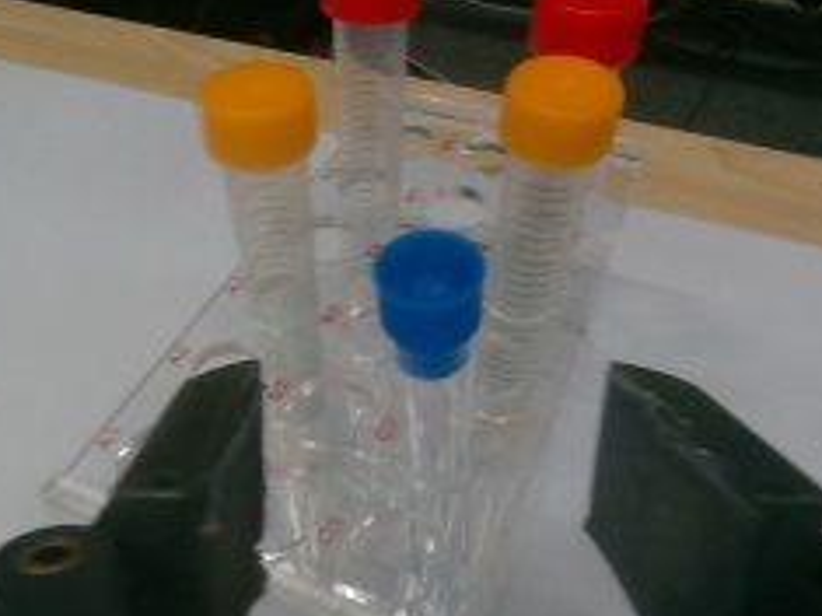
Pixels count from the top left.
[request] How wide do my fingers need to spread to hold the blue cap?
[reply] ~1.5 cm
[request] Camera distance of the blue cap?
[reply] ~11.2 cm
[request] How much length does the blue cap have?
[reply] ~2.2 cm
